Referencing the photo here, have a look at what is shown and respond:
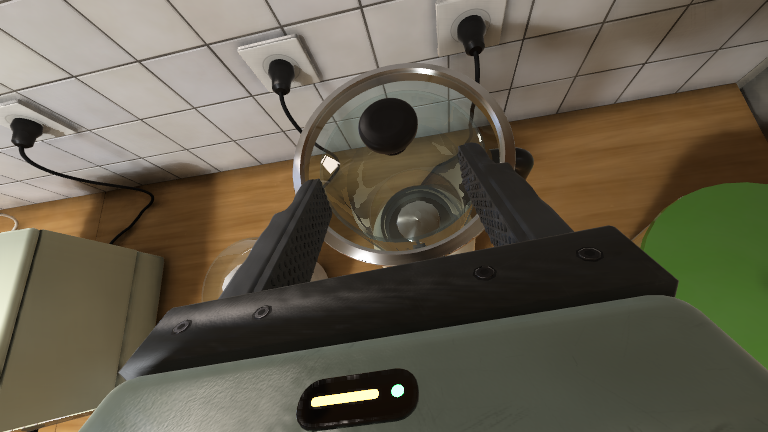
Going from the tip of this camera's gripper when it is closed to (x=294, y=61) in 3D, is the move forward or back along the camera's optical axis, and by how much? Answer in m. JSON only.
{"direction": "forward", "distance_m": 0.261}

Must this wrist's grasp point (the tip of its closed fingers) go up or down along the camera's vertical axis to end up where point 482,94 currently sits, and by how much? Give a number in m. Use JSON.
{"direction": "up", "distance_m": 0.078}

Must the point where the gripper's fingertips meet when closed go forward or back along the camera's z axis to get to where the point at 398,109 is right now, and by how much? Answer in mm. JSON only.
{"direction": "forward", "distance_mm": 32}

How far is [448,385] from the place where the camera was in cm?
4.8

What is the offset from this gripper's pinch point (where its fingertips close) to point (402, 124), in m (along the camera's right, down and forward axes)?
(0.008, -0.040, 0.028)

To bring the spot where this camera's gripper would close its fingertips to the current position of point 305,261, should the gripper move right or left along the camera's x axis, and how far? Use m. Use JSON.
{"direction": "left", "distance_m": 0.038}

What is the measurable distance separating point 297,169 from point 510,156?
6.67 inches

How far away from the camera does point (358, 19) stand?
0.405 m

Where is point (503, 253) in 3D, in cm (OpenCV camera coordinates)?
(2.6, 0.8, 7.1)

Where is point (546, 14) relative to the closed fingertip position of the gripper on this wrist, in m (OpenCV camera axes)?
(0.206, -0.241, 0.235)

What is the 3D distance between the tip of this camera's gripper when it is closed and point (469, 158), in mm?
48

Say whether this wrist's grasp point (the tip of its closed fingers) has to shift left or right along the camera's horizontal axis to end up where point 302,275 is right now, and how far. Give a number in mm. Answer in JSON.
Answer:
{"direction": "left", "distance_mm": 38}

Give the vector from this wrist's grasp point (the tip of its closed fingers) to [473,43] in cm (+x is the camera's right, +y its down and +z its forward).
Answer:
(10.5, -19.0, 21.0)

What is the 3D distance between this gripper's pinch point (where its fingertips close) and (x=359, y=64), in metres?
0.355

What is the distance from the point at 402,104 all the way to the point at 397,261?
0.109 m

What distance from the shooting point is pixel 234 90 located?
50.4 centimetres

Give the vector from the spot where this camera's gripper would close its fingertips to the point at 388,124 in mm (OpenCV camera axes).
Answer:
(-1, -41, 30)

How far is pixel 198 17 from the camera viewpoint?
385 millimetres

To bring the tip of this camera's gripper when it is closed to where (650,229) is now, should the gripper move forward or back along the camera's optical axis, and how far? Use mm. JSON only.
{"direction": "forward", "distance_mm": 220}
